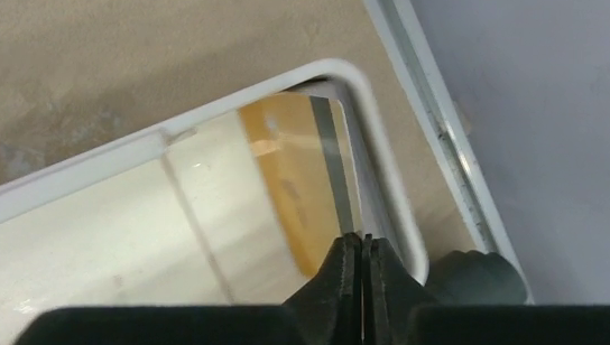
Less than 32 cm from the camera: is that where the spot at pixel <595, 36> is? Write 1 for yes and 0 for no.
1
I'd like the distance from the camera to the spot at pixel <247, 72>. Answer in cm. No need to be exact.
21 cm
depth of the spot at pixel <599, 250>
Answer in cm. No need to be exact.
26 cm
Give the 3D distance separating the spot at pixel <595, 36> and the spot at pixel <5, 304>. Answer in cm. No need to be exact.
26 cm
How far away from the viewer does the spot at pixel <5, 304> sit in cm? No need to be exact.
19 cm
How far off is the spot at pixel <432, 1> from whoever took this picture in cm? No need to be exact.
26 cm
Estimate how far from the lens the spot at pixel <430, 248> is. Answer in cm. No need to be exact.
26 cm
